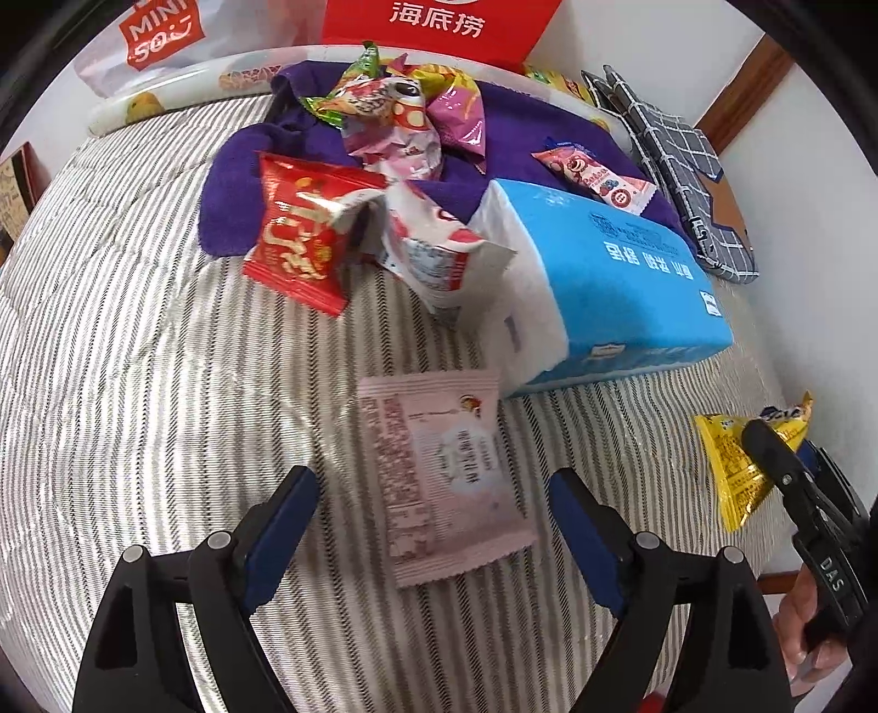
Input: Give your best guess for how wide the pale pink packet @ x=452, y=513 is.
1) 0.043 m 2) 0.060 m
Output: 1
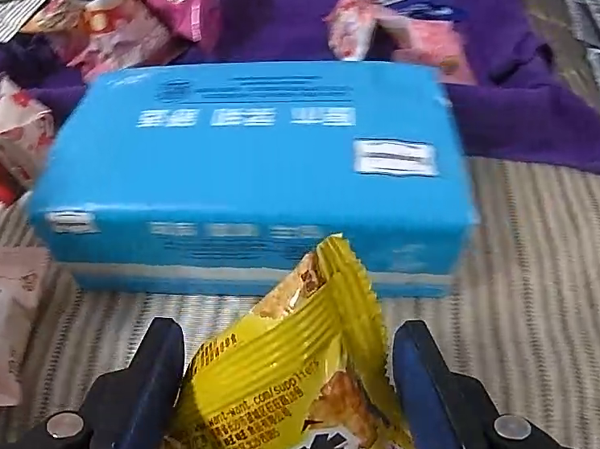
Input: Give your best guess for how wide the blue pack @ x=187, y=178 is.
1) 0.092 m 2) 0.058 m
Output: 1
